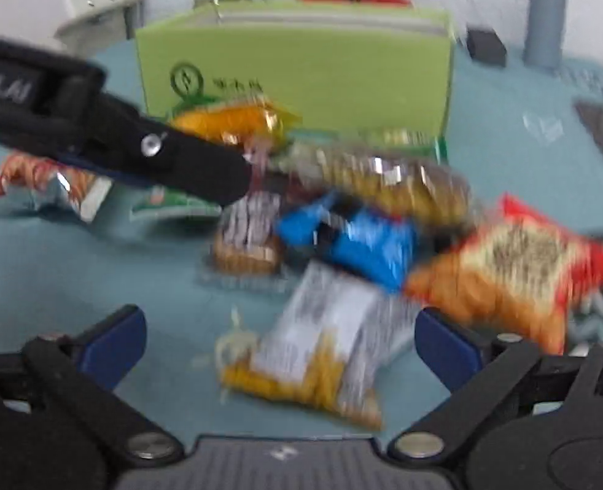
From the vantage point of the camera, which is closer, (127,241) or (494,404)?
(494,404)

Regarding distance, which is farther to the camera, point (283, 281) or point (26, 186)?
point (26, 186)

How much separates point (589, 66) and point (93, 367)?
80.1cm

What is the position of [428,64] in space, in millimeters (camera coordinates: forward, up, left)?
(310, 131, -95)

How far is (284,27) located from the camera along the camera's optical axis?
0.329 metres

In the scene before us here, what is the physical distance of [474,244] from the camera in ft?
0.704

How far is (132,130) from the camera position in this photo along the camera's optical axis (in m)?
0.118

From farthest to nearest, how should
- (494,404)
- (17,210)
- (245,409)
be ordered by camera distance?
(17,210) > (245,409) > (494,404)

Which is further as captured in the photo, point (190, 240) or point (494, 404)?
point (190, 240)

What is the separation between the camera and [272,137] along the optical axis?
0.323m

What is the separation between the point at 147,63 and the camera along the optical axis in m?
0.383

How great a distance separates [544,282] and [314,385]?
4.41 inches

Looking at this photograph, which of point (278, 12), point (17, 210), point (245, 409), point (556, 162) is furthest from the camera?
point (278, 12)

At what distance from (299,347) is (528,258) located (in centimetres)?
11.8

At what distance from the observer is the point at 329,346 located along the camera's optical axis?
175 mm

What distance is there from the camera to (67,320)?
0.217 meters

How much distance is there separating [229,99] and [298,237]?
208 millimetres

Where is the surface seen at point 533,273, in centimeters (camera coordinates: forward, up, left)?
(19.4, -1.5, -10.8)

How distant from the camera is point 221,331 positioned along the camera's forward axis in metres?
0.214

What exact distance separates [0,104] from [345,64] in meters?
0.288

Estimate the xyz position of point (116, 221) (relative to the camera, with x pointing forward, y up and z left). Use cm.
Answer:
(28.7, 1.4, 12.3)

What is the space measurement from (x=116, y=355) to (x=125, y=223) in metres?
0.199

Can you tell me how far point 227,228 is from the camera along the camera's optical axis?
0.759 feet
